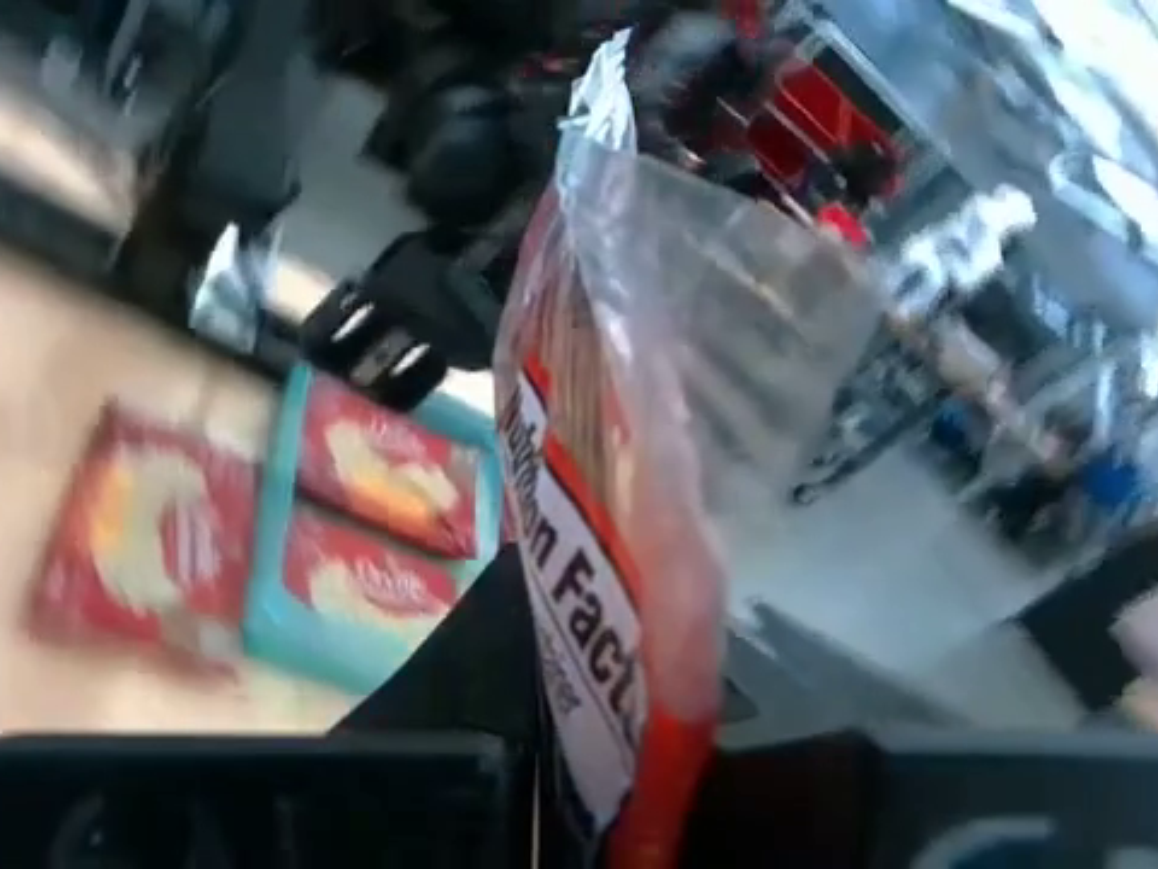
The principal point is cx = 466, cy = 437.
In inches, what is the displacement from the camera's optical center to the packet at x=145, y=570? Use the axes x right, y down, z forward.
[-6.7, 2.7, 16.1]
